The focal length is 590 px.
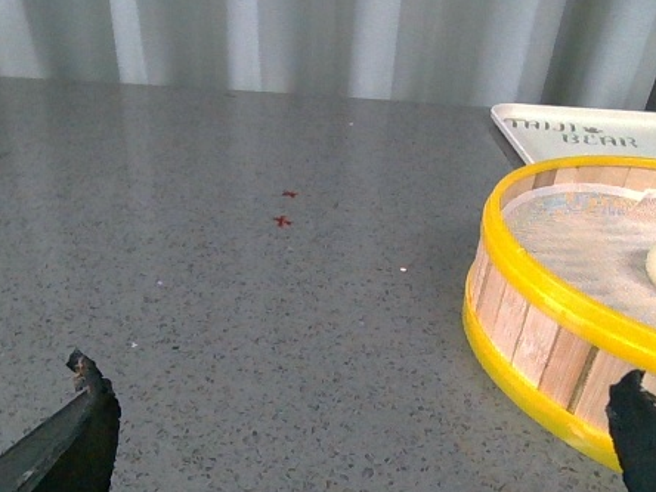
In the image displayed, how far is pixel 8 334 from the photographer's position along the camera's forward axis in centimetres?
28.9

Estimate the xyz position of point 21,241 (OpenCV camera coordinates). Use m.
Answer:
(-0.197, -0.003, 0.371)

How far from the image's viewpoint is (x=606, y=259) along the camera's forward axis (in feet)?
1.115

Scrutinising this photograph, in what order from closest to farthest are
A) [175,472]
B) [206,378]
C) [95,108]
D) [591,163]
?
[175,472] < [206,378] < [591,163] < [95,108]

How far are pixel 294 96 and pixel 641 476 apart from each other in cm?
68.2

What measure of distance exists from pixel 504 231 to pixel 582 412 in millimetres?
86

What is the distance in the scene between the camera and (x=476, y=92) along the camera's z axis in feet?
2.359

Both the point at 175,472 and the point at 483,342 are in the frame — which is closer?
the point at 175,472

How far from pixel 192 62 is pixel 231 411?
0.556m

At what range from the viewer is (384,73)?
0.711m

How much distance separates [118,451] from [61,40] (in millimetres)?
630

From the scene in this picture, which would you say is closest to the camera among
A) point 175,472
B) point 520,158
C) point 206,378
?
point 175,472

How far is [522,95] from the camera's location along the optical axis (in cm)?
70.6

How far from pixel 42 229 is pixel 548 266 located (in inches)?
12.51

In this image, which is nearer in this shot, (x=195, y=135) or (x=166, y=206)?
(x=166, y=206)

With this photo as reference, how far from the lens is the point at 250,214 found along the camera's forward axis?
16.77 inches

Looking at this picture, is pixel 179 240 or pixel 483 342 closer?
pixel 483 342

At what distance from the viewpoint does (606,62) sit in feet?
2.258

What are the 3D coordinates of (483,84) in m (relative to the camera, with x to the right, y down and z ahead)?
(0.183, -0.189, 0.712)

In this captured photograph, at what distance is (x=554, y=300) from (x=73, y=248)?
283 millimetres

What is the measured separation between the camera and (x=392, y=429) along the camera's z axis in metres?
0.252

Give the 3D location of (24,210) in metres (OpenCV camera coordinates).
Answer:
(-0.215, -0.025, 0.409)

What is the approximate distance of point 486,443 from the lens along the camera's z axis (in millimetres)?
249
